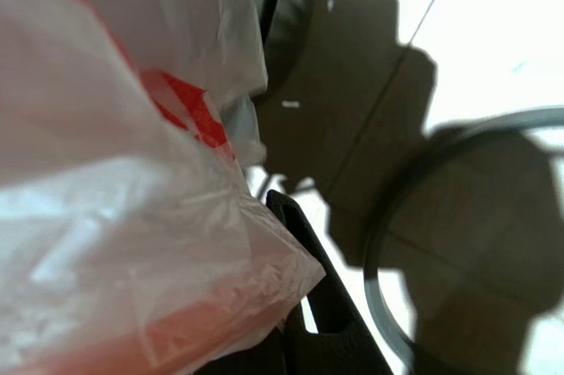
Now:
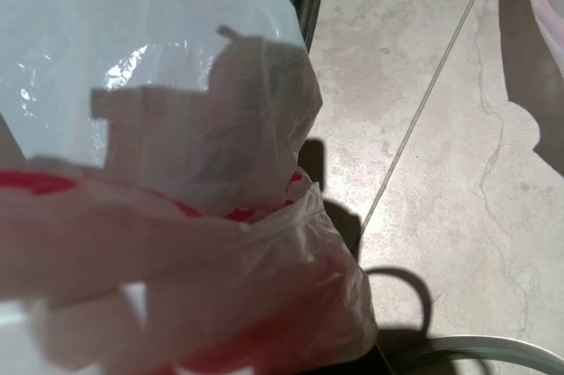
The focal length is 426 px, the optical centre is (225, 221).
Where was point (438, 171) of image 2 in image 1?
out of view
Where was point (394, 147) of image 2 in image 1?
out of view
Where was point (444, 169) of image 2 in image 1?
out of view
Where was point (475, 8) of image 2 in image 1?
out of view
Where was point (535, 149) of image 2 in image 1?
out of view
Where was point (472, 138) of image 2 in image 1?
out of view
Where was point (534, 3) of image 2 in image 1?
out of view
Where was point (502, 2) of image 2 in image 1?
out of view
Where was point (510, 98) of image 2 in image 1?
out of view
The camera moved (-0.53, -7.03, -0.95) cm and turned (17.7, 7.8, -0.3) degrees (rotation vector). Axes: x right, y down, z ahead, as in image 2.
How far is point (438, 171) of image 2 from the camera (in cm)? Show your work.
In image 1: out of view, so can't triangulate
Estimated depth ~ 33.3 cm
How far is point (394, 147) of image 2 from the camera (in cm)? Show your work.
In image 1: out of view, so can't triangulate
Estimated depth ~ 33.9 cm
